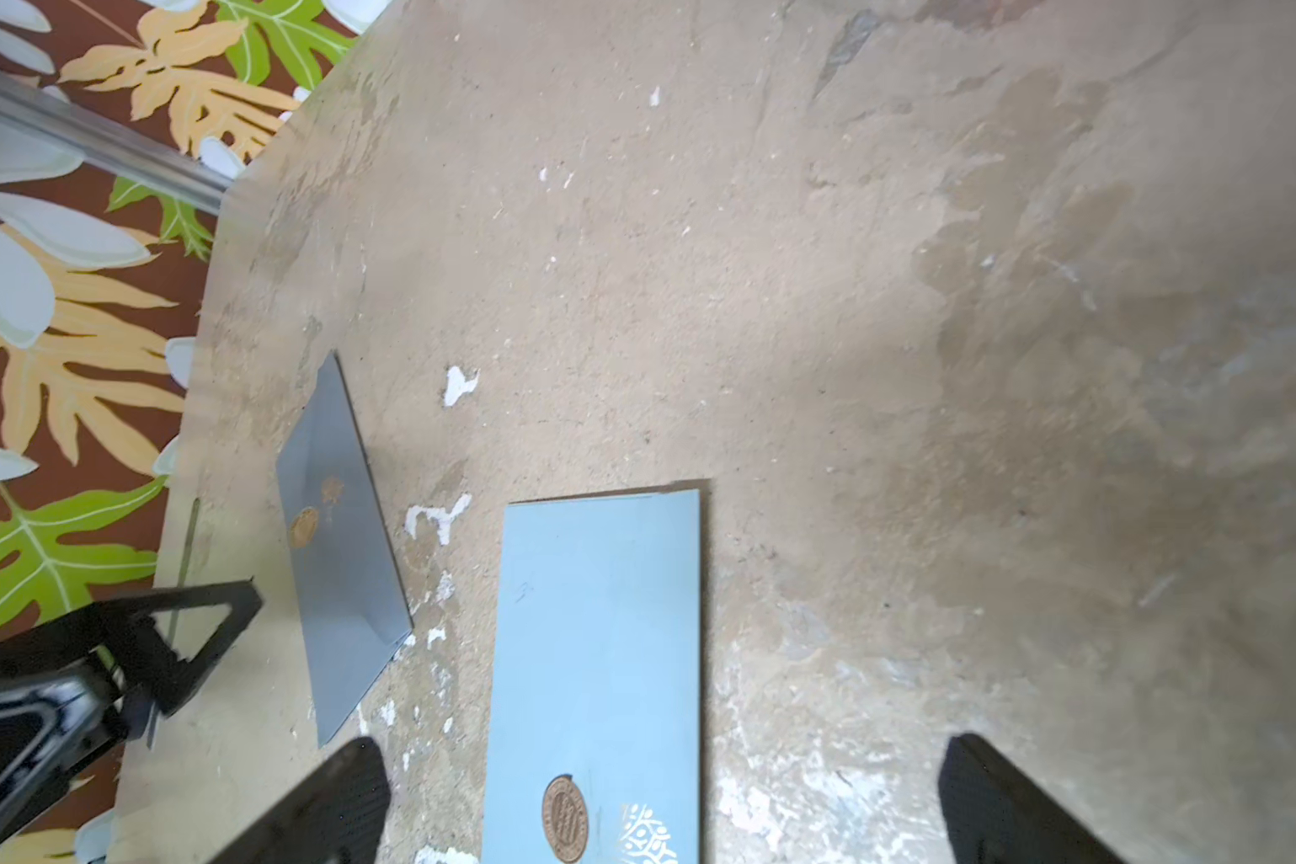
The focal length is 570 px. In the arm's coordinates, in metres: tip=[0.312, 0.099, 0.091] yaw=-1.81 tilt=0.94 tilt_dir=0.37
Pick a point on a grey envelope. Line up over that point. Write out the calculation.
Grey envelope: pixel (345, 574)
Going straight down, the gripper lands at: (844, 705)
Gap right in the image ≈ -0.306 m
Gap up in the image ≈ 0.041 m
Image right, in the arm's axes = (cos(yaw), sin(yaw)) = (cos(-1.81), sin(-1.81)) = (-0.237, -0.972)
Image up, in the arm's axes = (-sin(yaw), cos(yaw)) = (0.972, -0.237)
Move = gap right · image right + gap up · image up = -0.306 · (-0.237, -0.972) + 0.041 · (0.972, -0.237) = (0.112, 0.288) m
Target = tip + move = (0.312, 0.099) + (0.112, 0.288) = (0.424, 0.387) m
Length of the move = √(0.112² + 0.288²) = 0.309 m
Lined up to begin with (within 0.02 m)? 0.309 ≥ 0.02, so no
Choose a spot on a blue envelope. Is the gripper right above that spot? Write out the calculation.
Blue envelope: pixel (598, 630)
Going straight down, the gripper lands at: (844, 705)
Gap right in the image ≈ -0.092 m
Gap up in the image ≈ 0.017 m
Image right, in the arm's axes = (cos(yaw), sin(yaw)) = (cos(-1.81), sin(-1.81)) = (-0.237, -0.972)
Image up, in the arm's axes = (-sin(yaw), cos(yaw)) = (0.972, -0.237)
Move = gap right · image right + gap up · image up = -0.092 · (-0.237, -0.972) + 0.017 · (0.972, -0.237) = (0.038, 0.085) m
Target = tip + move = (0.312, 0.099) + (0.038, 0.085) = (0.350, 0.184) m
Length of the move = √(0.038² + 0.085²) = 0.093 m
Lined up (within 0.02 m)? 0.093 ≥ 0.02, so no
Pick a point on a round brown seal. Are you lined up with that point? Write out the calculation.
Round brown seal: pixel (564, 813)
Going straight down, the gripper lands at: (844, 705)
Gap right in the image ≈ -0.110 m
Gap up in the image ≈ -0.045 m
Image right, in the arm's axes = (cos(yaw), sin(yaw)) = (cos(-1.81), sin(-1.81)) = (-0.237, -0.972)
Image up, in the arm's axes = (-sin(yaw), cos(yaw)) = (0.972, -0.237)
Move = gap right · image right + gap up · image up = -0.110 · (-0.237, -0.972) + (-0.045) · (0.972, -0.237) = (-0.018, 0.118) m
Target = tip + move = (0.312, 0.099) + (-0.018, 0.118) = (0.294, 0.217) m
Length of the move = √((-0.018)² + 0.118²) = 0.119 m
Lined up (within 0.02 m)? 0.119 ≥ 0.02, so no
